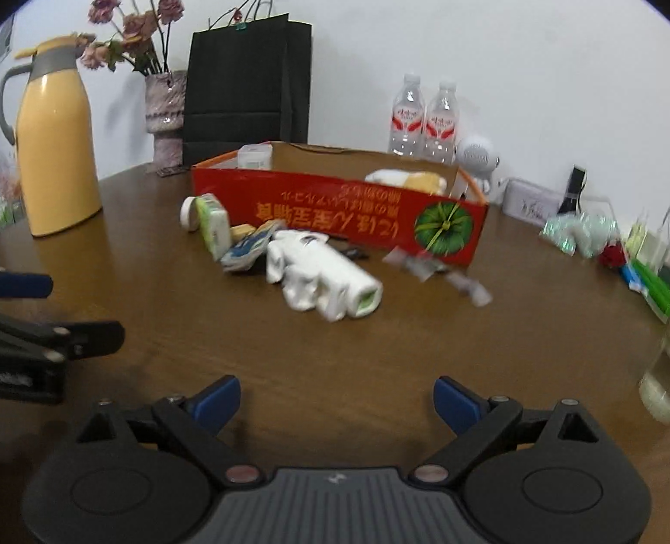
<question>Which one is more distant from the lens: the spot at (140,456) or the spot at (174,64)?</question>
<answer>The spot at (174,64).</answer>
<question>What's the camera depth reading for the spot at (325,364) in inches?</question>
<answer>7.5 inches.</answer>
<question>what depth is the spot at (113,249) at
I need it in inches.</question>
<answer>11.9 inches.</answer>
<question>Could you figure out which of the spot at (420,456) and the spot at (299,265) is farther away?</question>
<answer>The spot at (299,265).</answer>
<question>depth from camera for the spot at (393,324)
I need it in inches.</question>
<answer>9.0 inches.</answer>
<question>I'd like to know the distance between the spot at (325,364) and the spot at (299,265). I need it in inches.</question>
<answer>3.0 inches.</answer>
